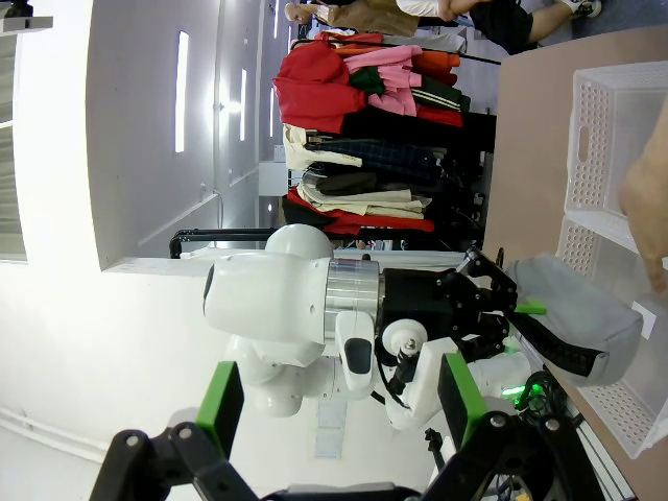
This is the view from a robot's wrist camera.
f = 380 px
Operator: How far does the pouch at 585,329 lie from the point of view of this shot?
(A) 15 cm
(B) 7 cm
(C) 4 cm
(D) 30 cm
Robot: (D)
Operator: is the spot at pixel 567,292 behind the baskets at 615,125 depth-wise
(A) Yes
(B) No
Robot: (B)
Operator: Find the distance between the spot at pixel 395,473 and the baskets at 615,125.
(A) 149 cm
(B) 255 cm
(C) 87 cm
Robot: (B)
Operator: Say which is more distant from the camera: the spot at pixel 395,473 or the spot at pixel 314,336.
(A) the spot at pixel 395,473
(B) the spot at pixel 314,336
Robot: (A)
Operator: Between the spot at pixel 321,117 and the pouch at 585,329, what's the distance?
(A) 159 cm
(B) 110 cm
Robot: (A)
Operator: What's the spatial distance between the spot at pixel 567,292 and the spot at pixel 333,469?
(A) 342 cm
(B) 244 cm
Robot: (B)
